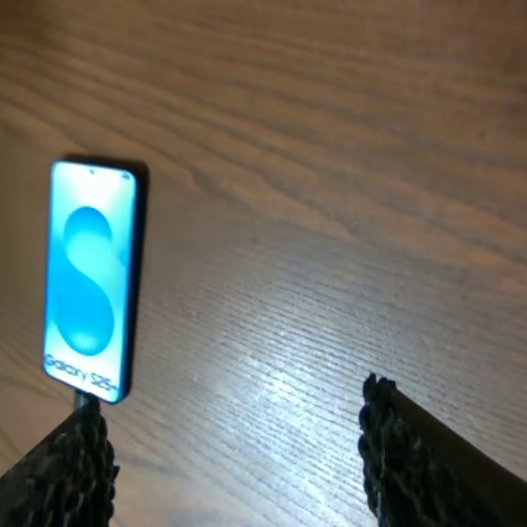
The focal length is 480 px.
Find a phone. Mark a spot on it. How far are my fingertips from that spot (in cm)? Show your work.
Where the fingertips would meet: at (218, 435), depth ≈ 9.5 cm
Phone: at (98, 185), depth ≈ 30.1 cm
Forward = object depth - fingertip depth = 30.1 - 9.5 = 20.6 cm
Right of the fingertips ≈ -7.6 cm
Down from the fingertips ≈ -8.3 cm
Distance = √(forward² + right² + down²) = √(20.6² + (-7.6)² + (-8.3)²) = 23.5 cm
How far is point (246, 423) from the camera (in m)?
0.28
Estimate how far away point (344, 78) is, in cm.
23.3
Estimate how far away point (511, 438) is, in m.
0.22
